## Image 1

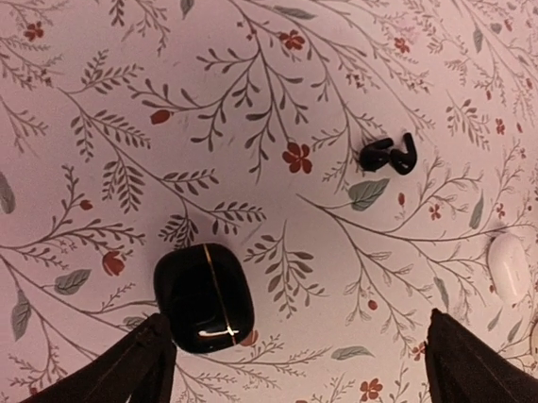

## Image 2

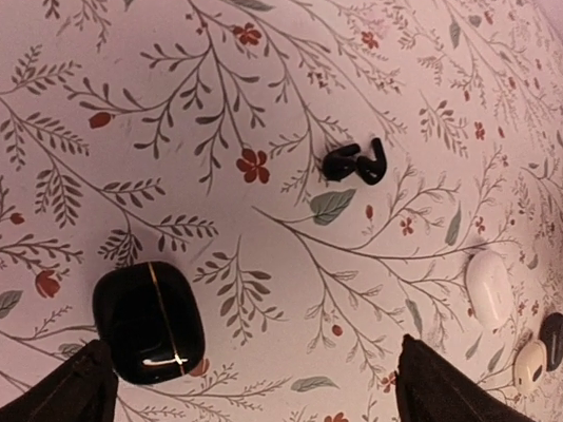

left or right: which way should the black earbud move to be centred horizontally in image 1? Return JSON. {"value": "left"}
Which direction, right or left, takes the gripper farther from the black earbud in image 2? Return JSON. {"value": "left"}
